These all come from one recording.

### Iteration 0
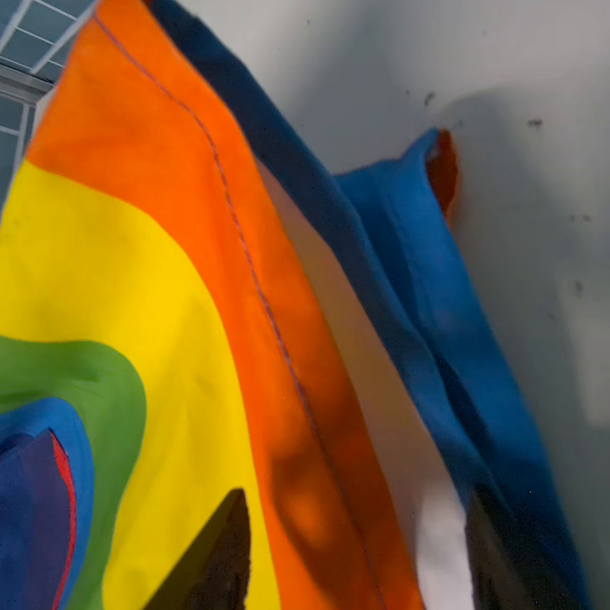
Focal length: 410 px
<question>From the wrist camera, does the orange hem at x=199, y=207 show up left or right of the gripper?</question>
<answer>left</answer>

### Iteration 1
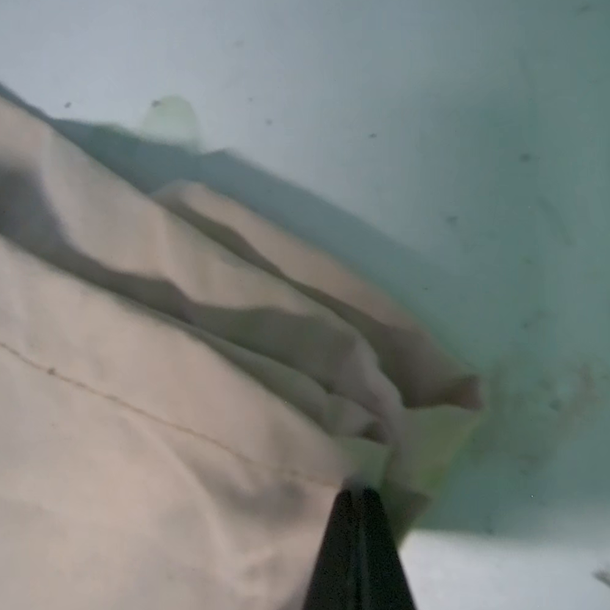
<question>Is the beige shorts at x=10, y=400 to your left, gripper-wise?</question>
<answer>yes</answer>
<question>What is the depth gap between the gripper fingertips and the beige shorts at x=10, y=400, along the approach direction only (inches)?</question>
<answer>0.8 inches</answer>
